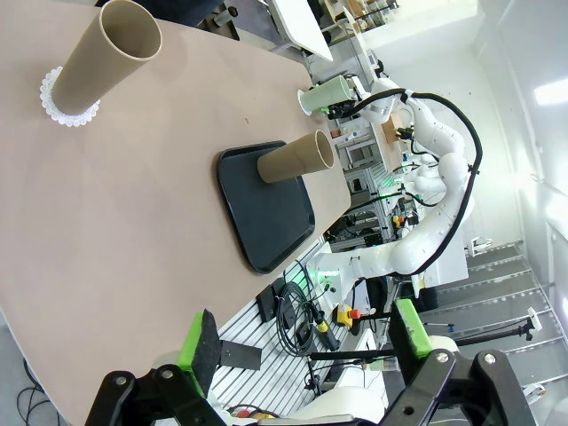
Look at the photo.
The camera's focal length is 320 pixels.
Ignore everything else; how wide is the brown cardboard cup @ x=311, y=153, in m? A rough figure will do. Approx. 0.07 m.
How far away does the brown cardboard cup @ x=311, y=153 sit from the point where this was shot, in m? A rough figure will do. Approx. 0.64 m.
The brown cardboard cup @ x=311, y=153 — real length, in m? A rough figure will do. Approx. 0.17 m.
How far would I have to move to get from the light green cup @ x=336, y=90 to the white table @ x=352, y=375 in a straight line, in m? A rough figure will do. Approx. 1.04 m.
